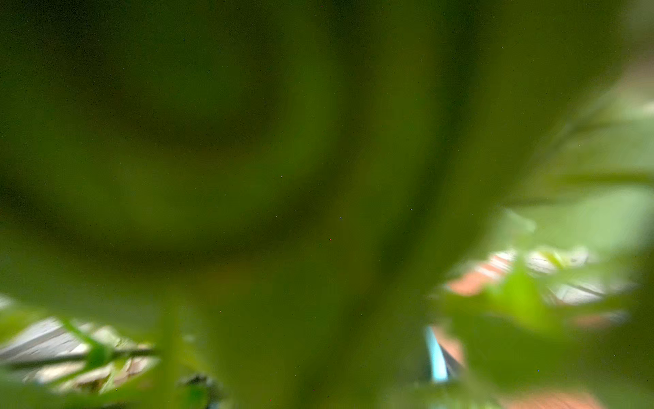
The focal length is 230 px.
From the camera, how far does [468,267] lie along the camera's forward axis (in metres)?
0.066

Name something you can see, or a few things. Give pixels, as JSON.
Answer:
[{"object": "blurred green leaf", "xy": [248, 141]}]

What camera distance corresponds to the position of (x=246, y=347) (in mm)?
80

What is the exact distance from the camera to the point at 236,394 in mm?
67

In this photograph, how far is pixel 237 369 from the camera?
76 millimetres

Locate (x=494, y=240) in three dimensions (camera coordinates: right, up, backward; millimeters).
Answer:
(49, -7, -65)

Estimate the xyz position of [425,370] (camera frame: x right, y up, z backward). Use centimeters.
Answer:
(3.0, -4.2, -6.5)

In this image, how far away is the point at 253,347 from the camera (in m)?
0.080

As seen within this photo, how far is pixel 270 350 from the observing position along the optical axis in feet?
0.265

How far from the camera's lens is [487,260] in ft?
0.215

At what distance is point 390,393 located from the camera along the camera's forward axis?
80mm
